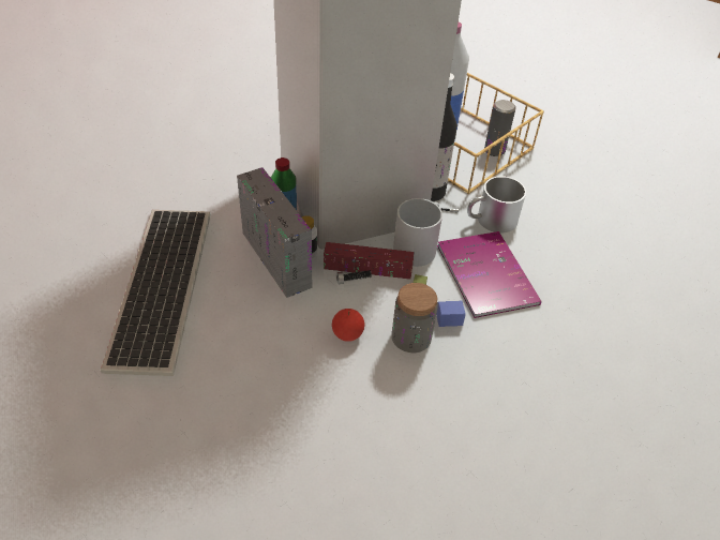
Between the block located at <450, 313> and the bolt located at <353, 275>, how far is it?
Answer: About 0.22 metres
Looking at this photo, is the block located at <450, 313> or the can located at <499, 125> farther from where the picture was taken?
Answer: The can
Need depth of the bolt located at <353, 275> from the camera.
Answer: About 1.41 metres
